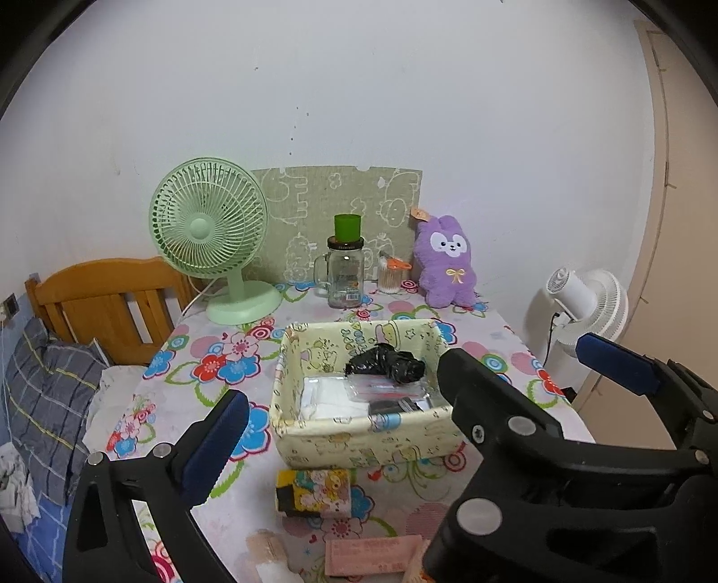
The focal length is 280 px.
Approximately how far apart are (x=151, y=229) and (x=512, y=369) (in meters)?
0.66

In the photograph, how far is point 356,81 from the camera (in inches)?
17.54

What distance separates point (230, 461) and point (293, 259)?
19.39 inches

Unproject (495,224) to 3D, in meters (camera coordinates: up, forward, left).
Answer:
(0.241, 0.658, -0.361)

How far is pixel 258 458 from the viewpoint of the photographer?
0.28 metres

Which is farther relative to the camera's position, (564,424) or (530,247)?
(530,247)

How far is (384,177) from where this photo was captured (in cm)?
57.5

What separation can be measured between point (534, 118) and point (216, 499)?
1008 millimetres

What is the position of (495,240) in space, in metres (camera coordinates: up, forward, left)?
(0.203, 0.683, -0.370)

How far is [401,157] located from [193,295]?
0.61 meters

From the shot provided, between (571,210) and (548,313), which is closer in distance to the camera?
(571,210)

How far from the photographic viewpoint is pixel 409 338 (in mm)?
365

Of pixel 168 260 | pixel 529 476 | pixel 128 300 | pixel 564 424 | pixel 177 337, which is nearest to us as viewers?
pixel 529 476

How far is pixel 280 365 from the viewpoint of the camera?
27.7 cm

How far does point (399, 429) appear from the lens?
0.23 meters

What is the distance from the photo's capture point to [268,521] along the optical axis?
20.9 cm

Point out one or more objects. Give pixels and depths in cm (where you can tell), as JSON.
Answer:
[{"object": "pink packet", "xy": [373, 554]}, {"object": "small cartoon-print roll", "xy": [314, 491], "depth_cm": 22.7}, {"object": "green desk fan", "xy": [211, 238], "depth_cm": 37.6}, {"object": "white fan", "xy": [588, 305], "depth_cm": 59.2}, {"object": "pale yellow cartoon-print fabric basket", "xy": [359, 442], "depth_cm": 23.8}, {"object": "wooden chair", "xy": [108, 305]}]

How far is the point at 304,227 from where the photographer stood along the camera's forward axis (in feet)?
2.02
